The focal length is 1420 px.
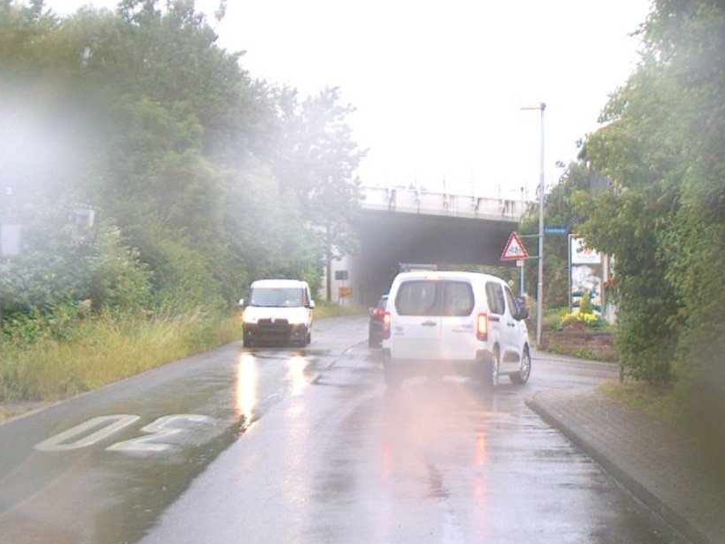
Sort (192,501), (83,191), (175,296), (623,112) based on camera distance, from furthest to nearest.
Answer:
1. (175,296)
2. (83,191)
3. (623,112)
4. (192,501)

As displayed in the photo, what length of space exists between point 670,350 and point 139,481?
65.0 ft

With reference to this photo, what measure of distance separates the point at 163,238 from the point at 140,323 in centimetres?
700

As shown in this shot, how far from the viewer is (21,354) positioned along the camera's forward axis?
65.3 ft

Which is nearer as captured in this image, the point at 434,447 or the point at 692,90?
the point at 692,90

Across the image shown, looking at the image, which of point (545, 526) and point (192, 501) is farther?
point (192, 501)

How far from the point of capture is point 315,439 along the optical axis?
14.8m

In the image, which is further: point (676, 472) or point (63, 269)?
point (63, 269)

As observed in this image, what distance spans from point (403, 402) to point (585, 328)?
1647cm

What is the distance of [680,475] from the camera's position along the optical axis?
34.7 feet

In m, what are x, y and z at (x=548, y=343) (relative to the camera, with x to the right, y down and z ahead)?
(5.08, 1.85, 38.40)

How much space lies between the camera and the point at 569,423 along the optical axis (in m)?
15.7

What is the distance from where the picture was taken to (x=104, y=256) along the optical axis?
101 ft

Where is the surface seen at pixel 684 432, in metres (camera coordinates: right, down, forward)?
(3.11, 1.49, 13.59)

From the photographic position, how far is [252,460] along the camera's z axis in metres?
12.8

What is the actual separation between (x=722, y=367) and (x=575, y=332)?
2434 cm

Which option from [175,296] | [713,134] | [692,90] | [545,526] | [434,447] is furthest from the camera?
[175,296]

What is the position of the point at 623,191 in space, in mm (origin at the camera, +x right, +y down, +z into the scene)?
(3318, -977, 17911)

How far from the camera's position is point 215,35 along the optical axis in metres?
58.6

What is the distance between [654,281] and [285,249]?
60303mm

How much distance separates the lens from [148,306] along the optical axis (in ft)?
110

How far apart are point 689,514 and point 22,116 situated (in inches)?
905

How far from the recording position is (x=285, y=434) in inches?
587
